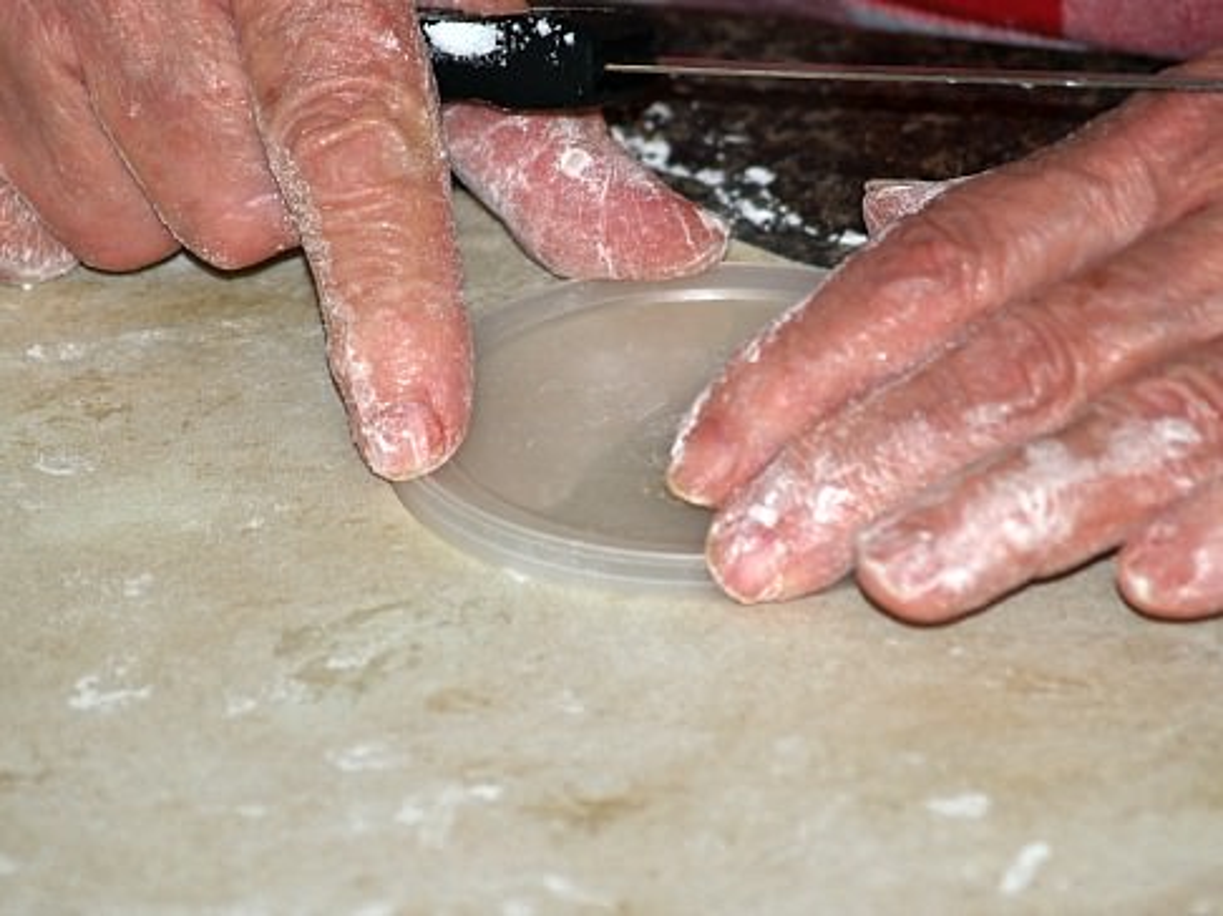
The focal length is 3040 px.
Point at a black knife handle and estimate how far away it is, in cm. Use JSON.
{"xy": [534, 56], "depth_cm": 74.5}
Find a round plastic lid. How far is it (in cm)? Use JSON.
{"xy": [597, 426], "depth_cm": 73.0}
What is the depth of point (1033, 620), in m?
0.67
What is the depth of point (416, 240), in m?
0.72
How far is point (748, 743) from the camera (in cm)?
63.5
